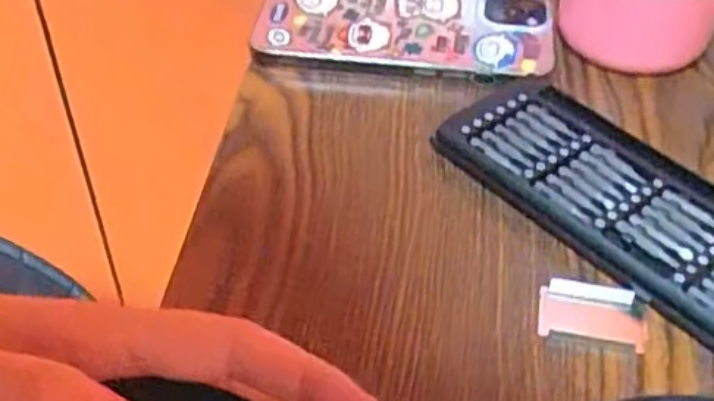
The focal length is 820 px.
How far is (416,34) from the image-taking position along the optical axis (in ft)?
1.320

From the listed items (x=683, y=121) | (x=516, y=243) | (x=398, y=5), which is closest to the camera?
(x=516, y=243)

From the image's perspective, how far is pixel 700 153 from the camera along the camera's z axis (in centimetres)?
34.8

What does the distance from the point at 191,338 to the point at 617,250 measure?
0.546 ft

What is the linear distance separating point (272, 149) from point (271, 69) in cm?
4.5

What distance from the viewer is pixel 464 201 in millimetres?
337

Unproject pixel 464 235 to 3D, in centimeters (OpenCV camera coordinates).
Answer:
(4.3, 1.4, 32.9)

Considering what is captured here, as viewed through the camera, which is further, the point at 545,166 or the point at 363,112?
the point at 363,112

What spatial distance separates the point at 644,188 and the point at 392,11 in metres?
0.160

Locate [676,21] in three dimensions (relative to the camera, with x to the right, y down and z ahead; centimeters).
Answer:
(13.6, -7.6, 35.9)

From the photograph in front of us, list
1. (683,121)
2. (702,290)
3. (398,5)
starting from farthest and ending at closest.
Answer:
1. (398,5)
2. (683,121)
3. (702,290)

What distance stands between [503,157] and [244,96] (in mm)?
129

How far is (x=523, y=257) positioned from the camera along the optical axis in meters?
0.308

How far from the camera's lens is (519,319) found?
0.949ft

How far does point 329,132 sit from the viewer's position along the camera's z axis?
379mm

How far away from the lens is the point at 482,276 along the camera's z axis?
0.313 meters

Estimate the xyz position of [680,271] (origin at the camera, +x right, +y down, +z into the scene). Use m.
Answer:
(0.111, 0.024, 0.286)

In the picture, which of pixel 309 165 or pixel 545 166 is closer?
pixel 545 166

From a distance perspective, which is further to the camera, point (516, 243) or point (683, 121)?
point (683, 121)

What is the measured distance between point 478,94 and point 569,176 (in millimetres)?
64

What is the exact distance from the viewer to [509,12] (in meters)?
0.403

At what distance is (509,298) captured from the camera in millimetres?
299
